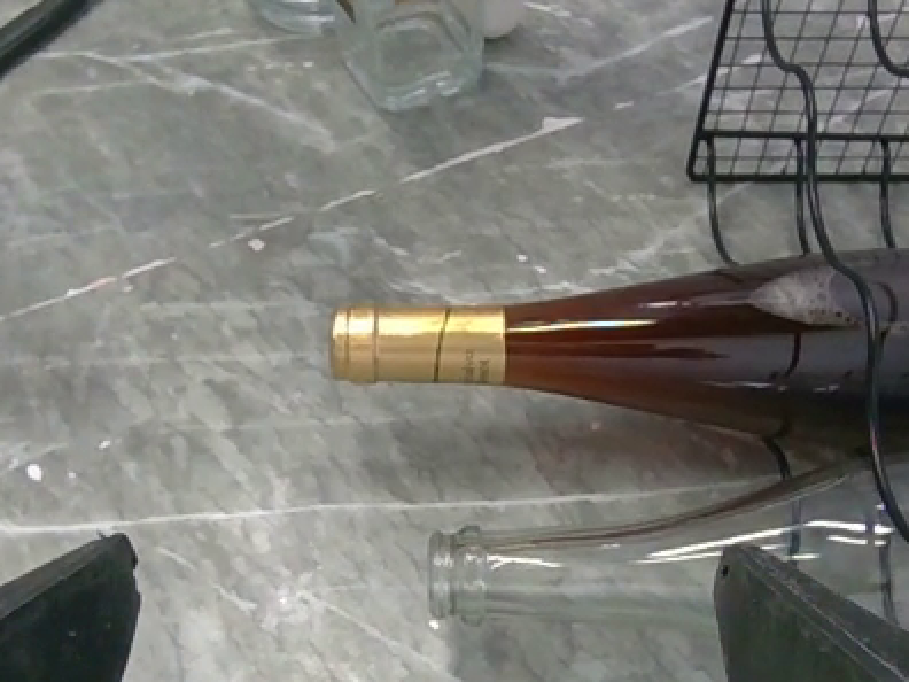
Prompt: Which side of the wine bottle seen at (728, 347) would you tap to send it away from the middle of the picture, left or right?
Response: left

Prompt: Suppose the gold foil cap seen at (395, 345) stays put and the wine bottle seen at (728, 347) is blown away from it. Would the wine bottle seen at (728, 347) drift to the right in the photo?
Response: yes

